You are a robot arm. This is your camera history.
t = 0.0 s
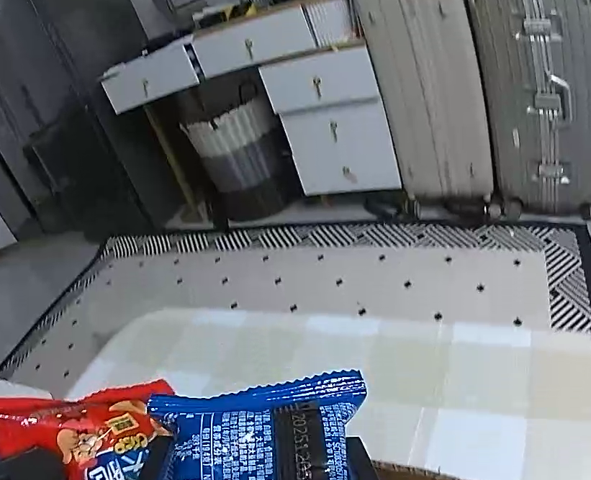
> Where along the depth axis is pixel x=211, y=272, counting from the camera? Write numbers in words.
One hundred seventy-one centimetres
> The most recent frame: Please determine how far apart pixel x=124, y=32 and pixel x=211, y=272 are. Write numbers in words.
One hundred thirty-three centimetres
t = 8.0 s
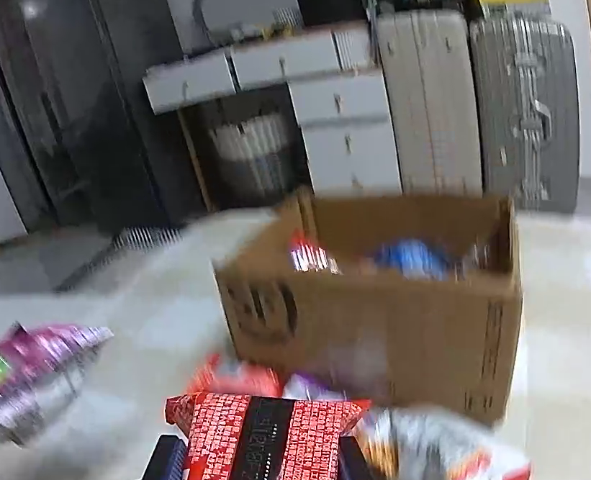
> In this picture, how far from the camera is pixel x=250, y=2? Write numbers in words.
Two hundred ten centimetres
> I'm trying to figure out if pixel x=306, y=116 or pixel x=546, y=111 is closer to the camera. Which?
Pixel x=546, y=111
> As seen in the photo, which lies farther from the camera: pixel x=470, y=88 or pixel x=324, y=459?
Pixel x=470, y=88
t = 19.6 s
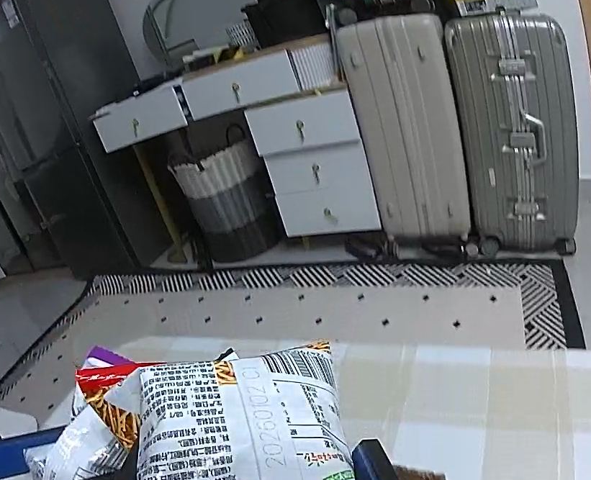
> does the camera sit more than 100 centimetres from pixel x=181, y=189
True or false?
True
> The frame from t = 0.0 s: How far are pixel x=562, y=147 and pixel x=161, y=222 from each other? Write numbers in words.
One hundred eighty centimetres
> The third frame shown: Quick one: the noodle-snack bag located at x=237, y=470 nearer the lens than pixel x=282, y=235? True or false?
True
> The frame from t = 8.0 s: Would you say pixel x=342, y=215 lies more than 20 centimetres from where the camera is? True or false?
True
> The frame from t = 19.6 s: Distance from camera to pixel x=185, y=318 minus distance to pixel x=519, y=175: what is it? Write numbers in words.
Thirty-six centimetres
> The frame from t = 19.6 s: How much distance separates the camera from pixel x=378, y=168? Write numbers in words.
One hundred fifty-three centimetres
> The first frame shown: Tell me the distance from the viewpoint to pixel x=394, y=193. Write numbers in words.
One hundred sixty-six centimetres
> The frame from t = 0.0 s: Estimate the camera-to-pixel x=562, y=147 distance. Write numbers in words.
One hundred twenty-three centimetres
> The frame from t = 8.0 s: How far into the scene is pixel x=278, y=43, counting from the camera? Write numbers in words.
One hundred sixty-nine centimetres
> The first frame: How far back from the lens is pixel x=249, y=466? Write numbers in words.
Ten centimetres
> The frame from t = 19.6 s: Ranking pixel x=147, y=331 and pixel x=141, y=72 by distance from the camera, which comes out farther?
Pixel x=141, y=72
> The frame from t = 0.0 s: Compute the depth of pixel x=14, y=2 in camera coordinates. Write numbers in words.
One hundred fifty-seven centimetres
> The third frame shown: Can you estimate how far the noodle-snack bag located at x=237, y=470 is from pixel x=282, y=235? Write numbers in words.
One hundred ninety-two centimetres
